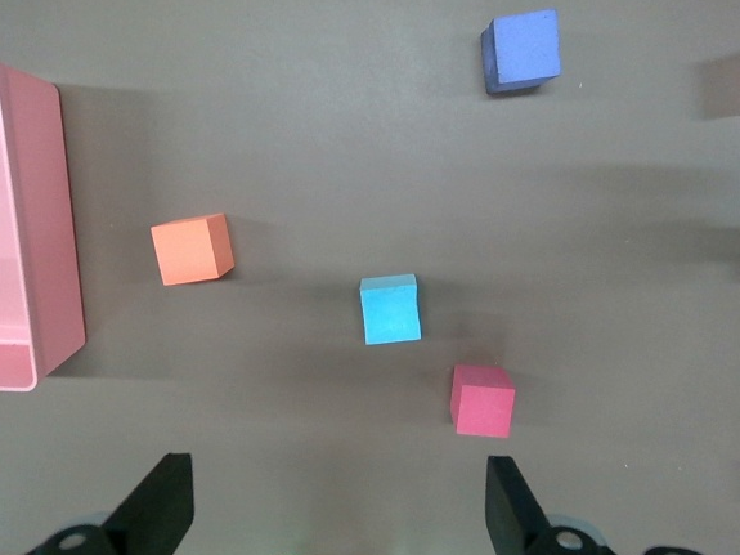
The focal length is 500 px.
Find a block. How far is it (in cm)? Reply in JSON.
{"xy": [193, 247], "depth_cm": 51.0}
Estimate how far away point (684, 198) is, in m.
0.55
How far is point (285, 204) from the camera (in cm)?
56.0
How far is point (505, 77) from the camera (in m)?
0.47
